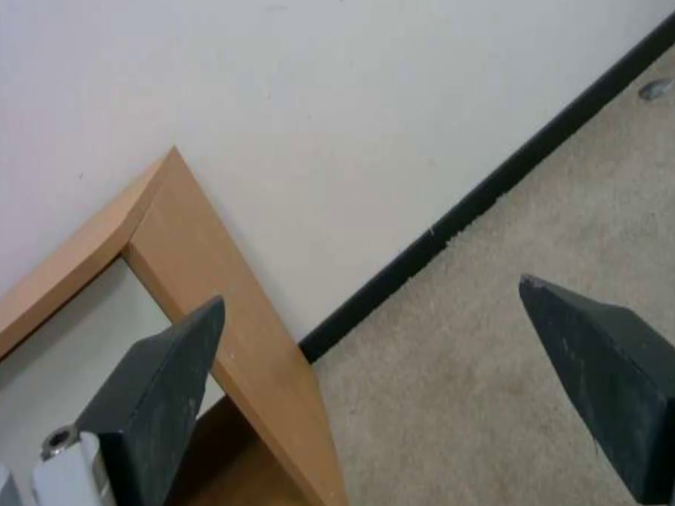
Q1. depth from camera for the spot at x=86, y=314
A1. Roughly 32.8 centimeters.

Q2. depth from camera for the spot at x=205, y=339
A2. Roughly 11.2 centimeters.

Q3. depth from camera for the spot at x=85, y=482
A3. Roughly 6.7 centimeters.

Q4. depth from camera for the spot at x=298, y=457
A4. Roughly 45.2 centimeters.

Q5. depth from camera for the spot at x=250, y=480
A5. Roughly 60.5 centimeters.

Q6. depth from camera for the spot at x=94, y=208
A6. Roughly 60.4 centimeters.

